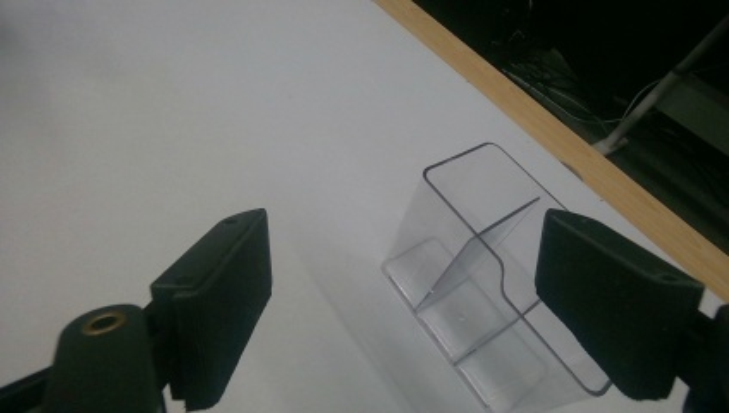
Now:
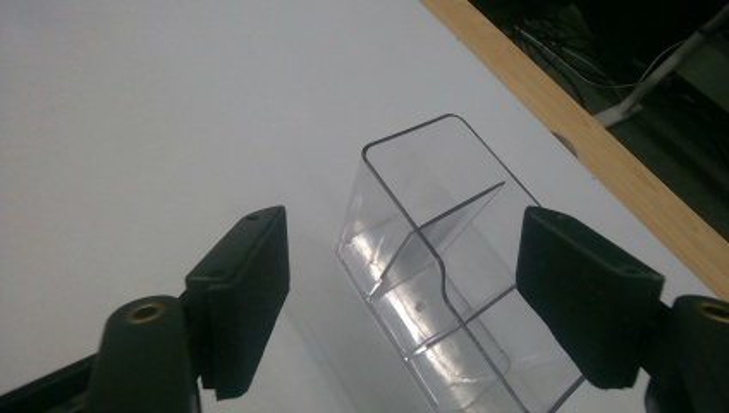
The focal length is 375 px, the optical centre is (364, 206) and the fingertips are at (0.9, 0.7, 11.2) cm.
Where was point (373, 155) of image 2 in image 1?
[433, 176]
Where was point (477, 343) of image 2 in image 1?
[524, 342]
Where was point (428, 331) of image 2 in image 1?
[476, 336]
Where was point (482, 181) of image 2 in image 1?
[520, 198]
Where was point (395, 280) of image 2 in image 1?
[442, 293]
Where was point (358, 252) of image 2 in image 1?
[405, 268]
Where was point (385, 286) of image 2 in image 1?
[433, 298]
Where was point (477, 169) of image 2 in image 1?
[515, 188]
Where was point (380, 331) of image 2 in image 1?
[429, 339]
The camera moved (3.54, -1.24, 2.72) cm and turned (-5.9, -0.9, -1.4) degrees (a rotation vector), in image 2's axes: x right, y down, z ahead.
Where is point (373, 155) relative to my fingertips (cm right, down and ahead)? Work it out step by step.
Match in image 1: (433, 176)
Lens distortion: small
Without the rotation = (433, 176) rotated by (5.9, 0.9, 1.4) degrees = (441, 138)
Shift in x = 441 - 373 = 68 px
Pixels from centre = 441 - 364 = 77 px
Depth = (focal length * move right - pixels from centre * move ahead) / shift = (375 * 3.54 - 77 * 2.72) / 68 = (1327.5 - 209.44) / 68 = 1118.06 / 68 = 16.4 cm
Right of the camera = (x - centre x) * depth / focal length = (373 - 364) * 16.4 / 375 = 0.4 cm
Down from the camera = (y - centre y) * depth / focal length = (155 - 206) * 16.4 / 375 = -2.2 cm
Offset = (right, down, depth) - fingertips = (0.4, -2.2, 16.4) - (0.9, 0.7, 11.2) = (-0.5, -2.9, 5.2) cm
Between the fingers? no
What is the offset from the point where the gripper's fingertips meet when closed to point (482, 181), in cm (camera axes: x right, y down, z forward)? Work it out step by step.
Match in image 1: (520, 198)
Lens distortion: small
Without the rotation = (520, 198) rotated by (5.9, 0.9, 1.4) degrees = (529, 163)
Shift in x = 529 - 482 = 47 px
Pixels from centre = 529 - 364 = 165 px
Depth = (focal length * move right - pixels from centre * move ahead) / shift = (375 * 3.54 - 165 * 2.72) / 47 = (1327.5 - 448.8) / 47 = 878.7 / 47 = 18.7 cm
Right of the camera = (x - centre x) * depth / focal length = (482 - 364) * 18.7 / 375 = 5.9 cm
Down from the camera = (y - centre y) * depth / focal length = (181 - 206) * 18.7 / 375 = -1.2 cm
Offset = (right, down, depth) - fingertips = (5.9, -1.2, 18.7) - (0.9, 0.7, 11.2) = (5.0, -1.9, 7.5) cm
Between the fingers? no
